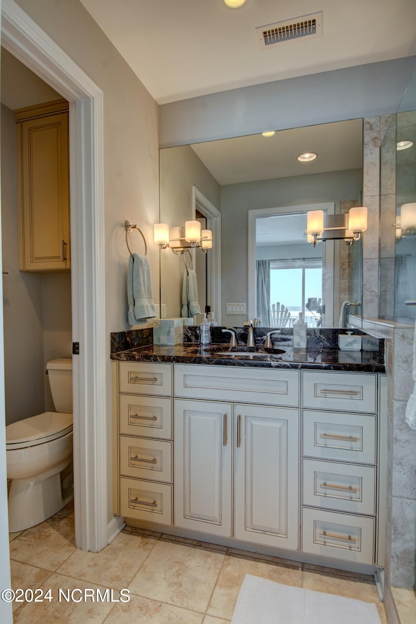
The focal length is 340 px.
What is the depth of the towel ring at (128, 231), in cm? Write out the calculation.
Opposite edges: (127, 220), (130, 254)
Actual span: about 19.2 cm
Apparent span = sqrt((130 - 127)^2 + (254 - 220)^2) = 34 px
Distance = focal length * actual span / apparent span = 340 * 19.2 / 34 = 192.0 cm
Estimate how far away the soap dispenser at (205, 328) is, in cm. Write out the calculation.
Opposite edges: (205, 314), (205, 345)
Actual span: about 20.6 cm
Apparent span = 345 - 314 = 31 px
Distance = focal length * actual span / apparent span = 340 * 20.6 / 31 = 225.9 cm
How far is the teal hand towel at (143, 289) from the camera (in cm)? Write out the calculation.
Opposite edges: (135, 252), (137, 324)
Actual span: about 39.9 cm
Apparent span = sqrt((137 - 135)^2 + (324 - 252)^2) = 72 px
Distance = focal length * actual span / apparent span = 340 * 39.9 / 72 = 188.4 cm
